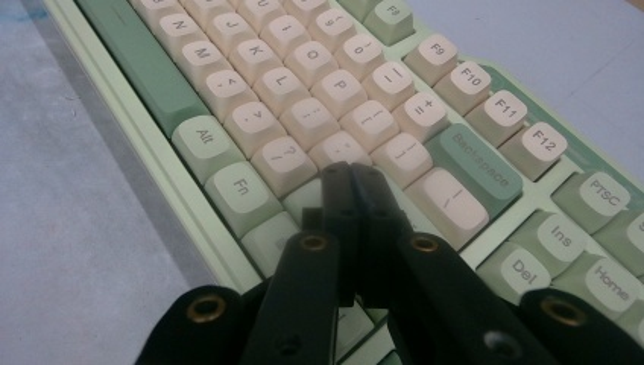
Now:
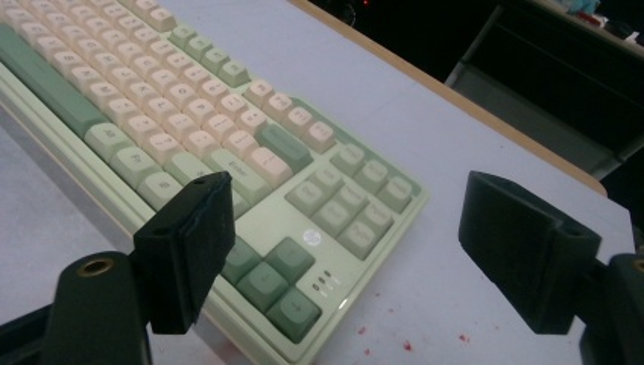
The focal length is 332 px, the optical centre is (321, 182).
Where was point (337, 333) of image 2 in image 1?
out of view
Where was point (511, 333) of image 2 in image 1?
out of view
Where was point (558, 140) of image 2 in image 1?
out of view
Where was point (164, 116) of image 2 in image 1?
[286, 102]
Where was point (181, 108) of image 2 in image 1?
[311, 87]
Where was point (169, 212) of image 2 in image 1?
on the gripper
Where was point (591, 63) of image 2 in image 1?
out of view
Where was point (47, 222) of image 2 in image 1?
[125, 265]
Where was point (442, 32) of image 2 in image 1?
out of view
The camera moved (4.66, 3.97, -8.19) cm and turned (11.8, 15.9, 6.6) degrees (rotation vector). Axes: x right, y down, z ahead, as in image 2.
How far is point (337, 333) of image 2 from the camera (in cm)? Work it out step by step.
Same point in image 1: out of view, so can't triangulate
Depth: about 17.6 cm
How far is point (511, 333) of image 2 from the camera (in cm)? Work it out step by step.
Same point in image 1: out of view, so can't triangulate
Depth: about 21.3 cm
